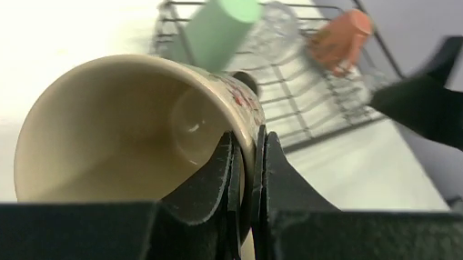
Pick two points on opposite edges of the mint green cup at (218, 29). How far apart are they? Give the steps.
Real span ≈ 7.1 cm
Opposite edges: (194, 13), (240, 45)
Span in pixels = √((240 − 194)² + (45 − 13)²) = 56 px
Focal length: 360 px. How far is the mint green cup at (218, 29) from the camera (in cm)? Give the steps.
Depth = focal length × real span / span in pixels = 360 × 7.1 / 56 = 45.6 cm
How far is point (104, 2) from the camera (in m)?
0.50
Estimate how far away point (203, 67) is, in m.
0.47
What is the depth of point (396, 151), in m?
0.72
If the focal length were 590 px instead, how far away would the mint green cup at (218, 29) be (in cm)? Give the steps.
Depth = focal length × real span / span in pixels = 590 × 7.1 / 56 = 74.8 cm
